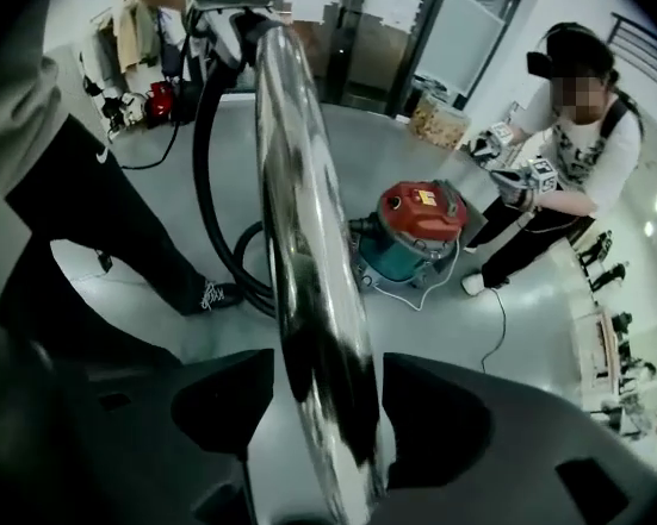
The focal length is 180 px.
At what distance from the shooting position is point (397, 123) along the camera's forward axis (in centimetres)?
204.9

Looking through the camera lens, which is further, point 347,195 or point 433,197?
point 347,195

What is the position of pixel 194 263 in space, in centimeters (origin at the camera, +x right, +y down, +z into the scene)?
(-65.2, 0.3, 76.3)

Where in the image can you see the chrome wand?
(308, 277)

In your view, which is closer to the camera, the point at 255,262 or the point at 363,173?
the point at 255,262

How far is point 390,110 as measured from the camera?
1995 millimetres

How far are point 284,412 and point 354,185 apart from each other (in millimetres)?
1323

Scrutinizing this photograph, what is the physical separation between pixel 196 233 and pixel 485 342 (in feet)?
5.717

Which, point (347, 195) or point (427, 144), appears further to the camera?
point (427, 144)

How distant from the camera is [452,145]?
6.359ft

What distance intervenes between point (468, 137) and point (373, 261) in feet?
9.223

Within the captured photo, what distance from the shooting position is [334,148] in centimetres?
139.2

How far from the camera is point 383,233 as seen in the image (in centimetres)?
61.8

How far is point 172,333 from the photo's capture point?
60.3 cm

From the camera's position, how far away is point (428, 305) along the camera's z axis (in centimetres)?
85.3

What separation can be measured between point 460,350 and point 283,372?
88.2 cm

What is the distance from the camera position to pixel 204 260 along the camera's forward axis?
77.8 centimetres

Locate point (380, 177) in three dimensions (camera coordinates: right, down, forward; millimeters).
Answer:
(404, -655, 1293)
